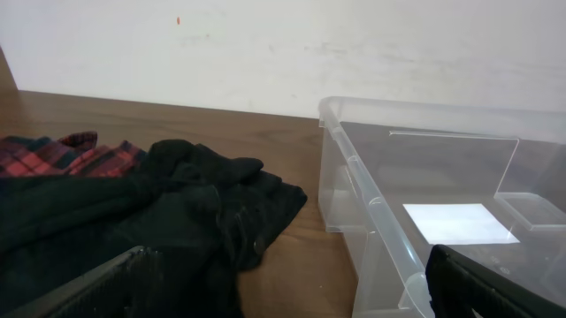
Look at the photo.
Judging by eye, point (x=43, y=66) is 577 mm from the camera.
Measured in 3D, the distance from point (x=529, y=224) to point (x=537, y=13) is 396 mm.
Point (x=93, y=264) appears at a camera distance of 209 mm.
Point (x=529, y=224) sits 374 mm from the camera.
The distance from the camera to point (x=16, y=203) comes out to 223 mm.
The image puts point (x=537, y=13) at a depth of 510 mm.
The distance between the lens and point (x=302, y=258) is 305 mm.
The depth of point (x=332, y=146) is 299 mm.
